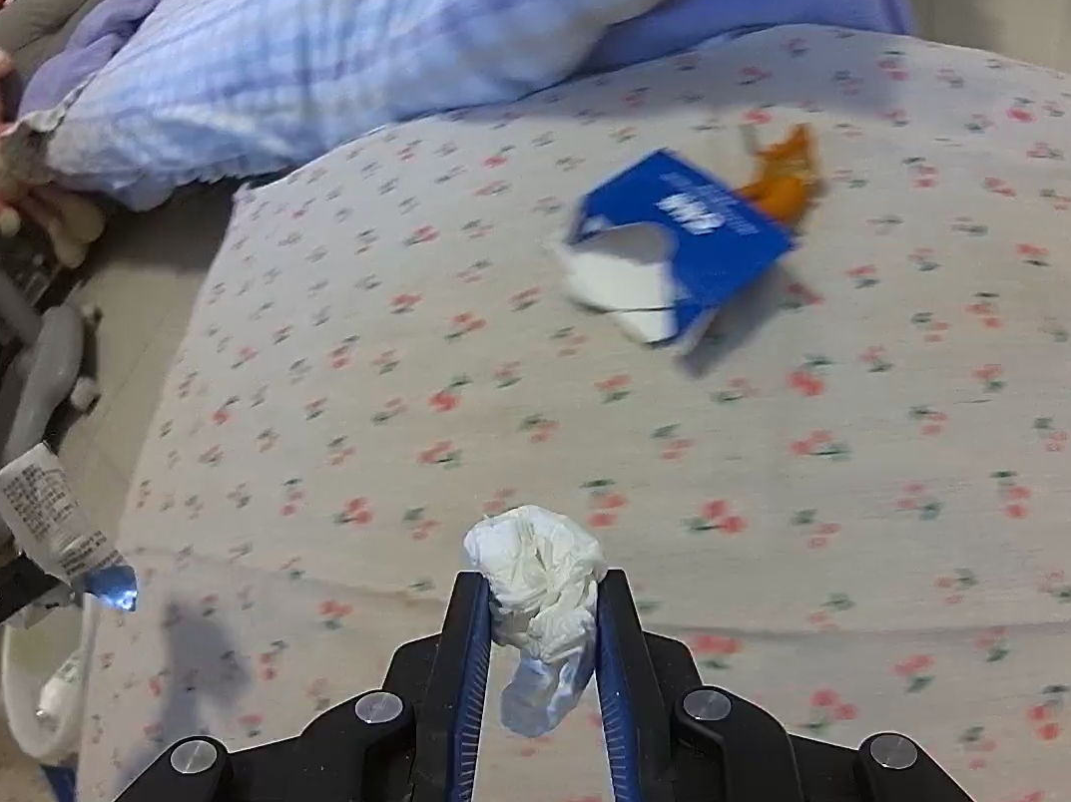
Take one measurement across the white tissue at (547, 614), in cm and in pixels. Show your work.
True size ≈ 4.4 cm
Edges: (524, 506), (568, 712)
Apparent size = √((568 − 524)² + (712 − 506)²) = 211 px
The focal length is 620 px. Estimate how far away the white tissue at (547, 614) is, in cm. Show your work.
Depth = focal length × true size / apparent size = 620 × 4.4 / 211 = 12.9 cm
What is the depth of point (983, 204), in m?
0.213
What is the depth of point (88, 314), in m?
1.134
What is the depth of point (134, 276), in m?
1.172
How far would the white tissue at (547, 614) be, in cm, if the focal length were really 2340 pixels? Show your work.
Depth = focal length × true size / apparent size = 2340 × 4.4 / 211 = 48.8 cm
